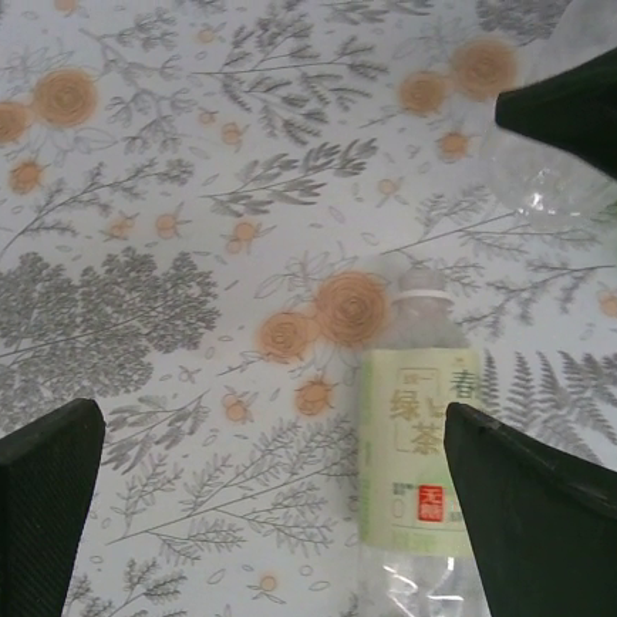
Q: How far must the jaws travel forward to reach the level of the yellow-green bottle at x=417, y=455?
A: 5 centimeters.
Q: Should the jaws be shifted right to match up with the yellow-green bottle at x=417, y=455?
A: Yep.
